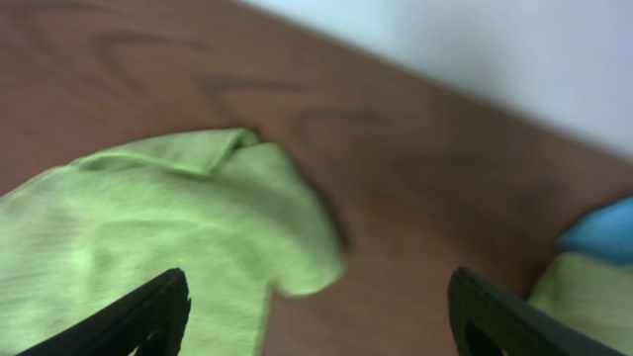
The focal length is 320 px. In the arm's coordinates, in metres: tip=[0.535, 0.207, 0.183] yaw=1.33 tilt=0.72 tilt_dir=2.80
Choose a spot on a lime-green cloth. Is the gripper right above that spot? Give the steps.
Lime-green cloth: pixel (130, 227)
Going straight down, the gripper lands at: (295, 279)
Gap right in the picture ≈ -0.141 m
Gap up in the picture ≈ 0.041 m
Picture right, in the arm's axes = (cos(yaw), sin(yaw)) = (cos(1.33), sin(1.33)) = (0.238, 0.971)
Picture up, in the arm's axes = (-sin(yaw), cos(yaw)) = (-0.971, 0.238)
Move = gap right · picture right + gap up · picture up = -0.141 · (0.238, 0.971) + 0.041 · (-0.971, 0.238) = (-0.073, -0.127) m
New position = tip + move = (0.535, 0.207) + (-0.073, -0.127) = (0.462, 0.080) m
Length of the move = √((-0.073)² + (-0.127)²) = 0.146 m
Lined up (within 0.02 m)? 0.146 ≥ 0.02, so no
